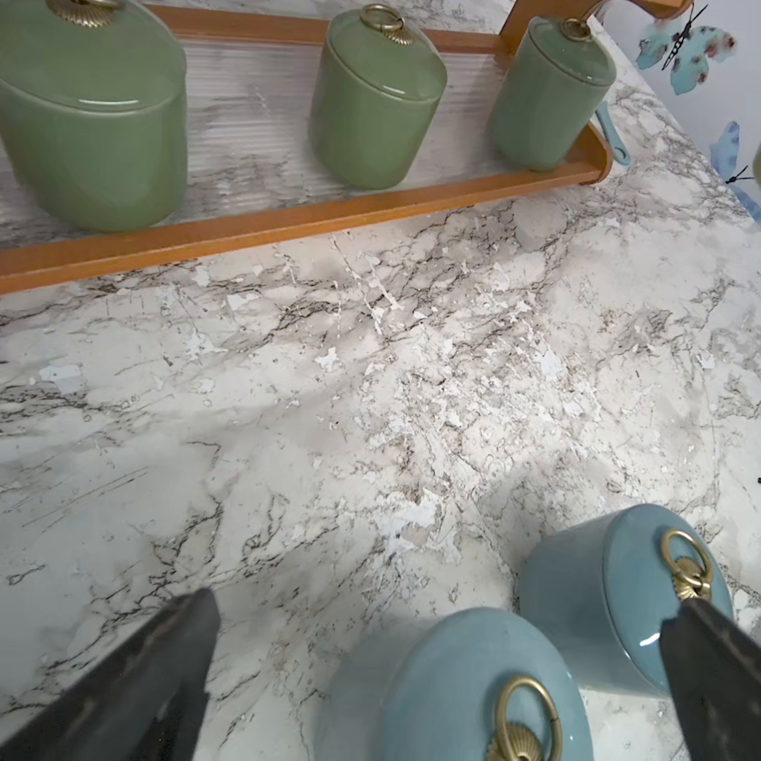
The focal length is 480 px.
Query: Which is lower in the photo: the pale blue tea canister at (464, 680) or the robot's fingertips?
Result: the pale blue tea canister at (464, 680)
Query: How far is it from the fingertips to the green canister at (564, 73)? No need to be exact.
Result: 0.36m
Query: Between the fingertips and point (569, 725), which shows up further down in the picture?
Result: point (569, 725)
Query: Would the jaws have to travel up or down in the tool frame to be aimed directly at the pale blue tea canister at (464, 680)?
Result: down
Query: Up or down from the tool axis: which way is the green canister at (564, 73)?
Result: up
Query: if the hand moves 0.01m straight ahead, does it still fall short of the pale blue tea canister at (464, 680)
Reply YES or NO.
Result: YES
